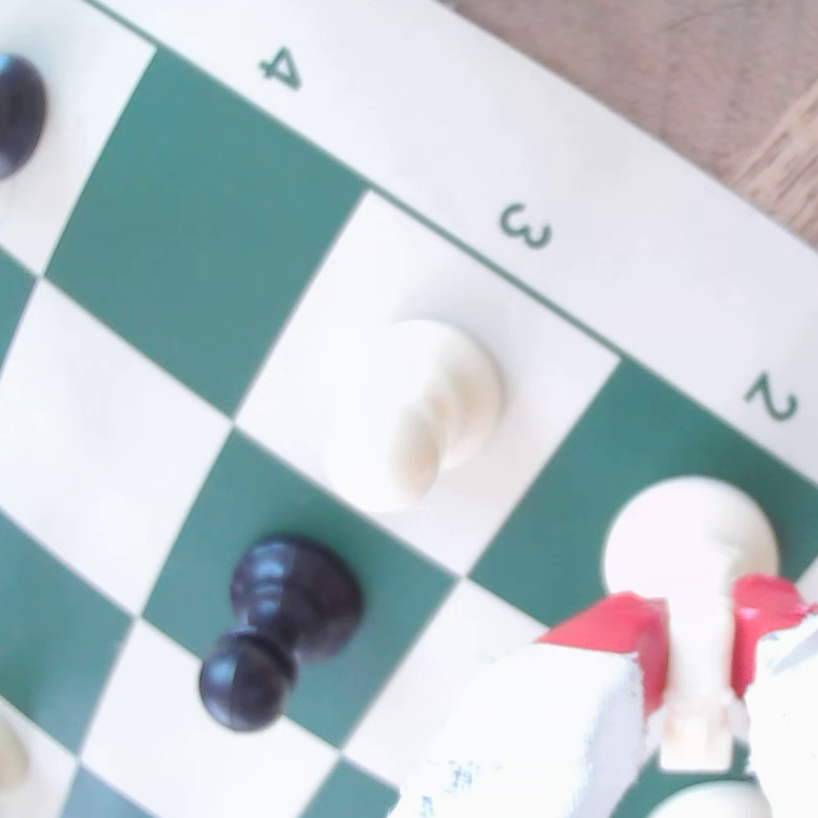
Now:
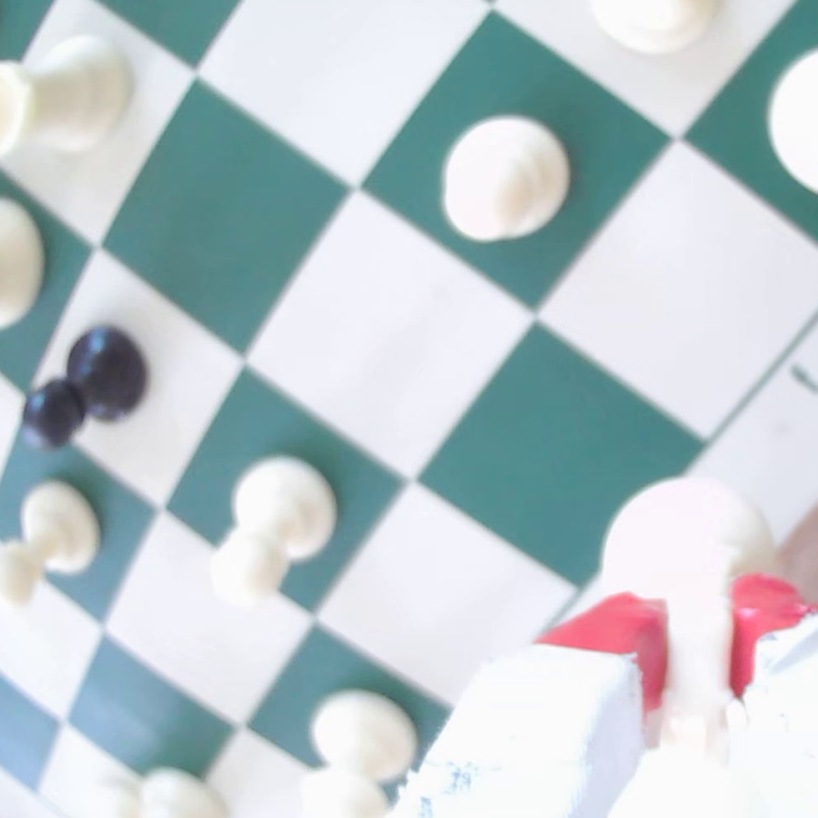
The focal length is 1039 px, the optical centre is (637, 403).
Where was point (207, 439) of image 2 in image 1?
out of view
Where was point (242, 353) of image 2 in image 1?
out of view
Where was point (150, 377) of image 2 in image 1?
out of view
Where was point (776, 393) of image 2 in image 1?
out of view
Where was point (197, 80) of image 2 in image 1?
[82, 762]
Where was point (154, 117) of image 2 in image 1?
[54, 780]
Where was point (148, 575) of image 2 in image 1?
out of view
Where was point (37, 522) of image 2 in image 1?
out of view
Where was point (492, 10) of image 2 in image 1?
[343, 753]
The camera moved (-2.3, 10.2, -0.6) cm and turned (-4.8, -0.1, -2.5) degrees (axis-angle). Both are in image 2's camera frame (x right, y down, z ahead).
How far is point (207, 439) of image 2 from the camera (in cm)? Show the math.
Match in image 1: out of view, so can't triangulate
Depth ≈ 17.6 cm
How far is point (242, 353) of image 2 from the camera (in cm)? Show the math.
Match in image 1: out of view, so can't triangulate
Depth ≈ 17.1 cm
